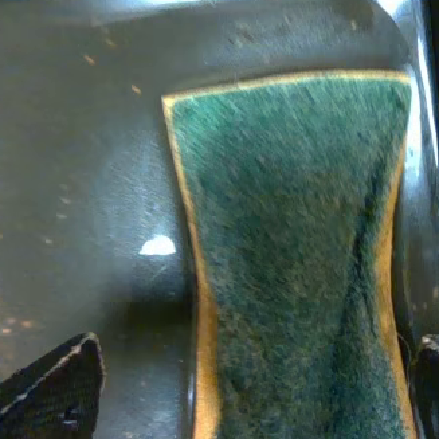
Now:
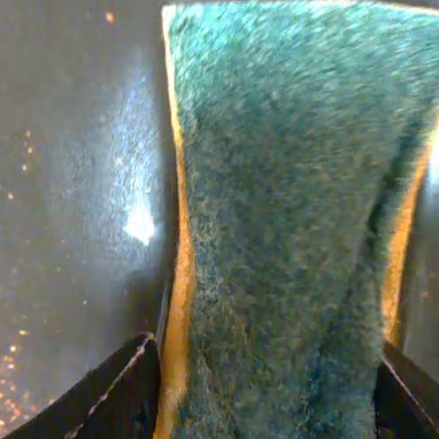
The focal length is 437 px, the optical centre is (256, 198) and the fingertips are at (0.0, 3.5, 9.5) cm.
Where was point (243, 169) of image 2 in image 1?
[244, 222]
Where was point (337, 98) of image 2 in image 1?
[313, 156]
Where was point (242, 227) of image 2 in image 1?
[249, 269]
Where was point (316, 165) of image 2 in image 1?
[303, 211]
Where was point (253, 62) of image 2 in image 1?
[242, 136]
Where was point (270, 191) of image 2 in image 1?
[268, 236]
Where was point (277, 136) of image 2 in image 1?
[268, 192]
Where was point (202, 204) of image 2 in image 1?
[214, 254]
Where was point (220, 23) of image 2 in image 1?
[212, 107]
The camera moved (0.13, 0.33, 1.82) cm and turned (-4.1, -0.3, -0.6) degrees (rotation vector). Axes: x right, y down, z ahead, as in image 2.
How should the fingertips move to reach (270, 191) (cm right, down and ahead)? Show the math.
In image 1: (268, 236)
Lens distortion: small
Without the rotation = (268, 236) rotated by (4.1, 0.3, 0.6) degrees = (270, 205)
Disparity in y = 205 - 191 = 14 px
Pixels from centre = 205 - 198 = 7 px
Depth = (focal length * move down - pixels from centre * move ahead) / disparity = (437 * 0.33 - 7 * 1.82) / 14 = (144.21 - 12.74) / 14 = 131.47 / 14 = 9.4 cm
Right of the camera = (x - centre x) * depth / focal length = (270 - 256) * 9.4 / 437 = 0.3 cm
Down from the camera = (y - centre y) * depth / focal length = (191 - 198) * 9.4 / 437 = -0.2 cm
Offset = (right, down, depth) - fingertips = (0.3, -0.2, 9.4) - (0.0, 3.5, 9.5) = (0.3, -3.7, -0.1) cm
Would the fingertips close on that exact spot? no
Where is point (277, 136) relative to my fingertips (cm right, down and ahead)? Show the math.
In image 1: (268, 192)
Lens distortion: small
Without the rotation = (268, 192) rotated by (4.1, 0.3, 0.6) degrees = (271, 161)
Disparity in y = 161 - 136 = 25 px
Pixels from centre = 161 - 198 = -37 px
Depth = (focal length * move down - pixels from centre * move ahead) / disparity = (437 * 0.33 - (-37) * 1.82) / 25 = (144.21 - (-67.34)) / 25 = 211.55 / 25 = 8.5 cm
Right of the camera = (x - centre x) * depth / focal length = (277 - 256) * 8.5 / 437 = 0.4 cm
Down from the camera = (y - centre y) * depth / focal length = (136 - 198) * 8.5 / 437 = -1.2 cm
Offset = (right, down, depth) - fingertips = (0.4, -1.2, 8.5) - (0.0, 3.5, 9.5) = (0.4, -4.7, -1.0) cm
Would the fingertips close on that exact spot? no
